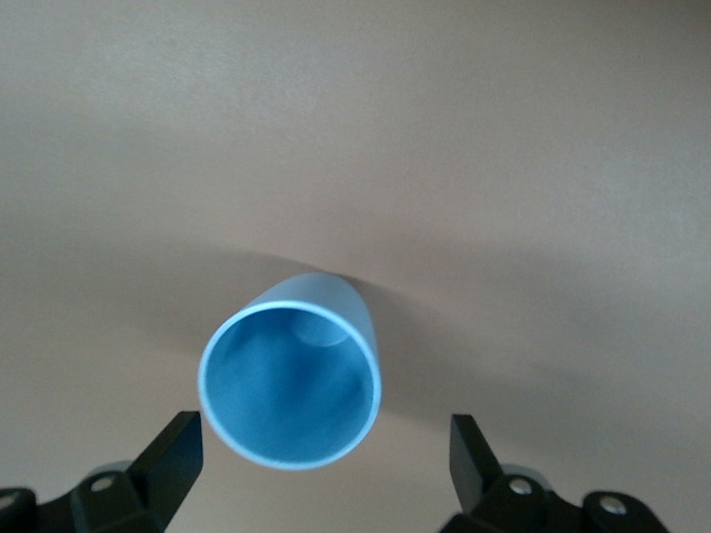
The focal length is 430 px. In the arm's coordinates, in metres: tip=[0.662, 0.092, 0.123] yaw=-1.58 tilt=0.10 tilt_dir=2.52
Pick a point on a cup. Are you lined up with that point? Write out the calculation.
Cup: pixel (290, 388)
Where the gripper would land: (350, 321)
Error right in the picture: about -0.033 m
Error up in the picture: about -0.026 m
Picture right, in the arm's axes = (cos(yaw), sin(yaw)) = (cos(-1.58), sin(-1.58)) = (-0.009, -1.000)
Picture up, in the arm's axes = (-sin(yaw), cos(yaw)) = (1.000, -0.009)
Move = error right * picture right + error up * picture up = -0.033 * (-0.009, -1.000) + (-0.026) * (1.000, -0.009) = (-0.026, 0.033) m
Goal = tip + move = (0.662, 0.092) + (-0.026, 0.033) = (0.636, 0.125) m
Distance to move = sqrt((-0.026)^2 + 0.033^2) = 0.042 m
Lined up (within 0.02 m)? 0.042 >= 0.02, so no
